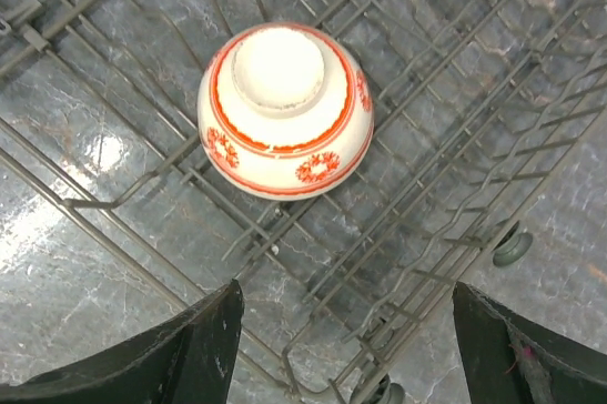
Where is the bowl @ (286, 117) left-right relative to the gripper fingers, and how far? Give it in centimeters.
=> left by 3.2 cm
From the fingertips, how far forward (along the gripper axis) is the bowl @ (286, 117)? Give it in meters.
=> approx. 0.117 m
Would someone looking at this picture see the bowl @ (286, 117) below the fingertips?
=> no
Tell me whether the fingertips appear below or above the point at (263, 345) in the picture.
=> above
